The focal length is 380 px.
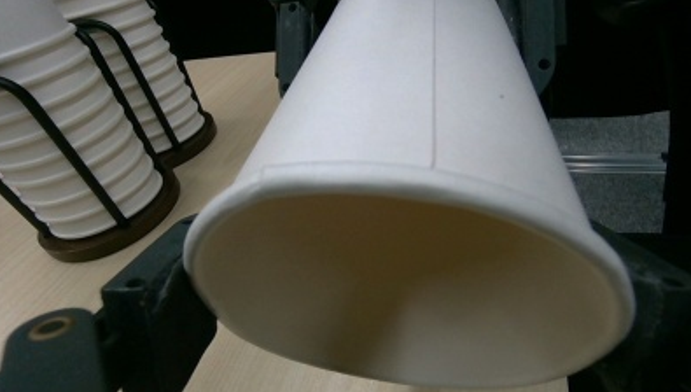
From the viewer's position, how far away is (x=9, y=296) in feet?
0.847

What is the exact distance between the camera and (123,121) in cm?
26.7

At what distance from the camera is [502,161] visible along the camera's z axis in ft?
0.176

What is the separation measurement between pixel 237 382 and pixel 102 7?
275 mm

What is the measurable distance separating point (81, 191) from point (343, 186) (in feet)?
0.865

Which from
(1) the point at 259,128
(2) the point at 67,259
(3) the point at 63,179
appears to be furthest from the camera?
(1) the point at 259,128

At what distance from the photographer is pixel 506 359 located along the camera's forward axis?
3.26 inches

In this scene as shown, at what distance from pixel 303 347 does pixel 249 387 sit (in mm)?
105

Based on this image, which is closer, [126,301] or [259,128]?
[126,301]

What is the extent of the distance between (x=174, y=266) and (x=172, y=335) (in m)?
0.013

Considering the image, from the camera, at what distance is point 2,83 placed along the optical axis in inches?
7.89

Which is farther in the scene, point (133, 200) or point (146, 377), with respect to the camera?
point (133, 200)

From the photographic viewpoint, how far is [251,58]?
53.4 cm

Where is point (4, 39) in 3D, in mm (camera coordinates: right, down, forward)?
(-181, -83, 203)

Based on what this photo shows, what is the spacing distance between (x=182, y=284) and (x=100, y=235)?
9.50 inches

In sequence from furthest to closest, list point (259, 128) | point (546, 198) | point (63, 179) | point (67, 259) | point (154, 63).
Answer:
point (259, 128)
point (154, 63)
point (67, 259)
point (63, 179)
point (546, 198)

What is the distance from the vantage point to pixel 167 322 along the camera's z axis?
6.9 centimetres

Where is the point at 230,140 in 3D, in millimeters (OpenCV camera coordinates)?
(-111, -53, 365)

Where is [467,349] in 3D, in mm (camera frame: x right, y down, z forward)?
(28, 36, 87)

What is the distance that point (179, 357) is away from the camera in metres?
0.073

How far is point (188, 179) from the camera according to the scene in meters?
0.328

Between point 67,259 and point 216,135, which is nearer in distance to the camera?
point 67,259
